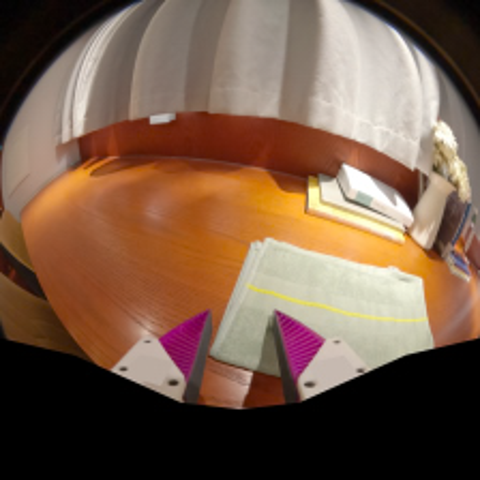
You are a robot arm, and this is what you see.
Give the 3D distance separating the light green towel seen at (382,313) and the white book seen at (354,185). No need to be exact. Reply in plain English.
approx 30 cm

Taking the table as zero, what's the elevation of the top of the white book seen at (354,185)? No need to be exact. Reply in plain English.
It reaches 8 cm.

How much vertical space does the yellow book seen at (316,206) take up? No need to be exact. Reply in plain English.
It's 2 cm tall.

